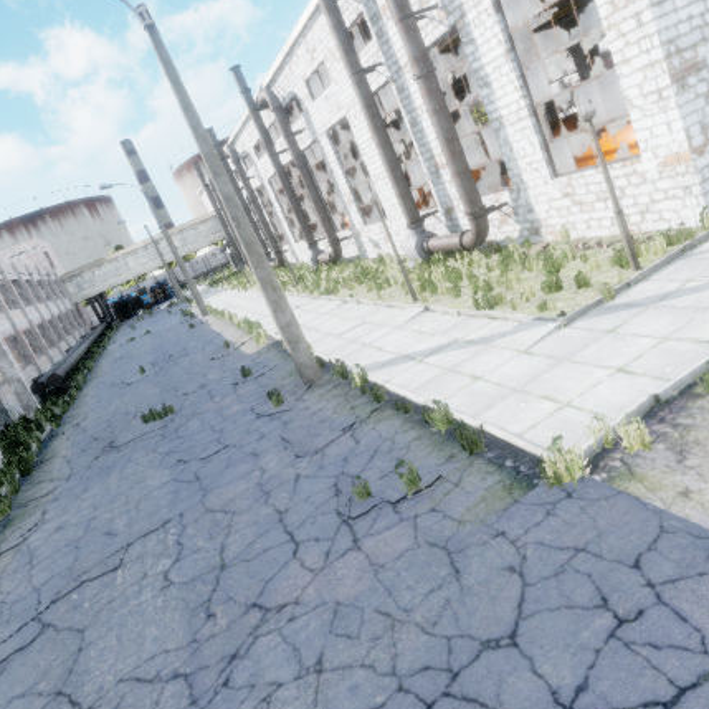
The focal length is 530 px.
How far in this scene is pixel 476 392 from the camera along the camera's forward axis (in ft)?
29.1

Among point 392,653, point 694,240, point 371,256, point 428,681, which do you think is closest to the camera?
point 428,681

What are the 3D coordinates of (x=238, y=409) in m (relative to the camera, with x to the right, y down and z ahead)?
(-2.91, 1.31, 13.23)

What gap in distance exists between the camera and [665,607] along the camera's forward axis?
4.34m

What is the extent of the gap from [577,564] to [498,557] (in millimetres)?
740

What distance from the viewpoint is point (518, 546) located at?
5.49 meters

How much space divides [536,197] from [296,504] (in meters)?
12.1

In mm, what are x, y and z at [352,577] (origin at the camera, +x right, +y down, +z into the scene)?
(-36, 2406, 6018)

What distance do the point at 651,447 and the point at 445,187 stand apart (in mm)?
15108

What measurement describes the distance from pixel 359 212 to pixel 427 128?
891 cm

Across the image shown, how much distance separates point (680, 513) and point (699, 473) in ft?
1.94

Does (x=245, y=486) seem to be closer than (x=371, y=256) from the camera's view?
Yes

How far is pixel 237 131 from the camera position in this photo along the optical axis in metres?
37.9

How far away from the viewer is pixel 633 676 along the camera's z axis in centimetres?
398

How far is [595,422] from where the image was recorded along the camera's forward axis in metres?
6.84

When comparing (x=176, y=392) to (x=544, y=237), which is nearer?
(x=544, y=237)

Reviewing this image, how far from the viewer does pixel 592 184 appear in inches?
539

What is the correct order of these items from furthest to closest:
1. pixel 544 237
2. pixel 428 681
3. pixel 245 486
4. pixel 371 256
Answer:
1. pixel 371 256
2. pixel 544 237
3. pixel 245 486
4. pixel 428 681

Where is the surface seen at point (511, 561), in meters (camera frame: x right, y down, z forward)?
(1.49, 1.95, 5.35)

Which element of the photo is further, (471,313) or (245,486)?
(471,313)

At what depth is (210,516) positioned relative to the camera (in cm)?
862

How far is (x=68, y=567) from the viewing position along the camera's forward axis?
8.98 metres

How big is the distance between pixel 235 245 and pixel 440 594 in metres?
55.5
